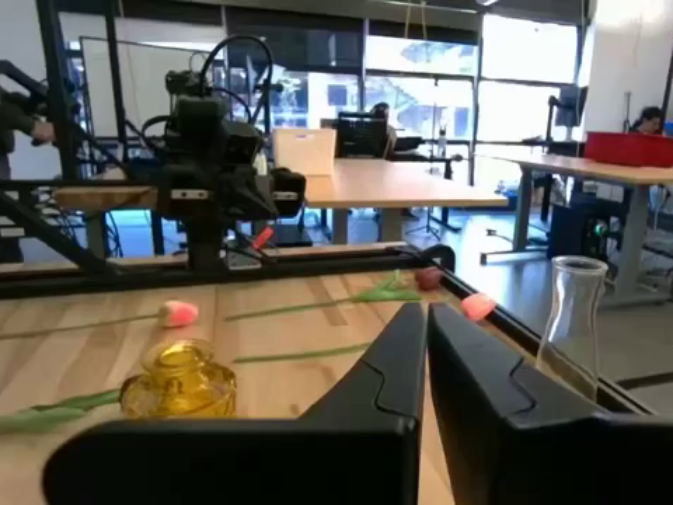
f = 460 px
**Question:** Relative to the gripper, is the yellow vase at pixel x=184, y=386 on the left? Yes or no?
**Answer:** Yes.

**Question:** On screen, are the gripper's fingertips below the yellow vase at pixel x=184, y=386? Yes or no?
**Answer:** No.

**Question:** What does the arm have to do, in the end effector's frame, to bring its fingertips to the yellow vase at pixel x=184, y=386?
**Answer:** 14.5 cm to the left, 13.1 cm down and 14.8 cm forward.

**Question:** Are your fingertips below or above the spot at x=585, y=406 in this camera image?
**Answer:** Above.

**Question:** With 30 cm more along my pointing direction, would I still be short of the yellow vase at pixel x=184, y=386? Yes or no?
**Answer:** No.

